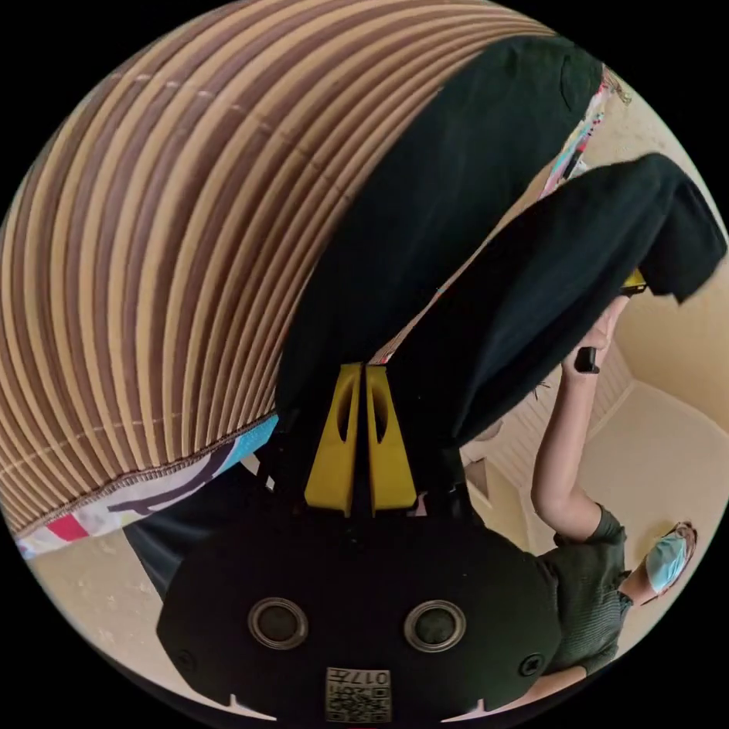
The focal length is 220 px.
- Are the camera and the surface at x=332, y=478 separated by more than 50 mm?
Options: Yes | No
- Yes
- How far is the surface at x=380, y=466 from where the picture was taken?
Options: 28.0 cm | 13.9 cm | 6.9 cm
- 6.9 cm
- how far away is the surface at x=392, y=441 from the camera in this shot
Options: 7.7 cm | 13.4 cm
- 7.7 cm
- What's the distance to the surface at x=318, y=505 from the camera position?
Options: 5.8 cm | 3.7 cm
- 5.8 cm
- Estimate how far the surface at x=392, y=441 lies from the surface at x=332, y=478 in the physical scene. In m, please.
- 0.026 m
